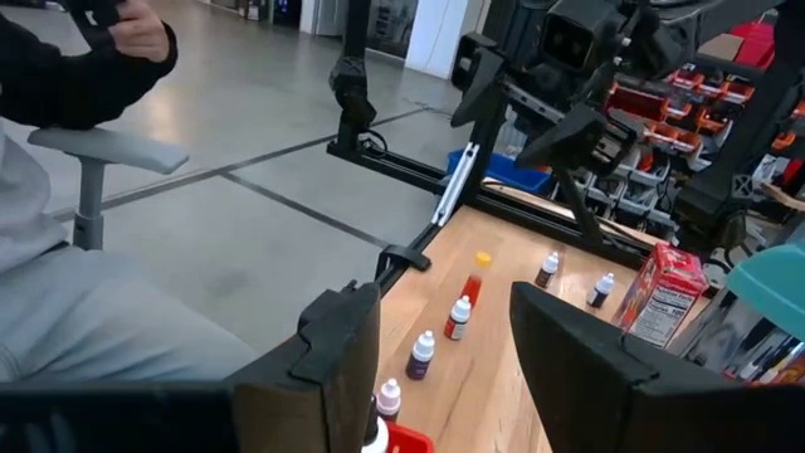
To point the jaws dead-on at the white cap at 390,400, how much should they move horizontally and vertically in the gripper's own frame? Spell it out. Two centimetres left / sixteen centimetres down.
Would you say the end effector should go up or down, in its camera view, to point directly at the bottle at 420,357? Down.
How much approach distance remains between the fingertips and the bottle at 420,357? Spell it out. Nineteen centimetres.
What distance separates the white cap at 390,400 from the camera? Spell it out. Twenty-nine centimetres.
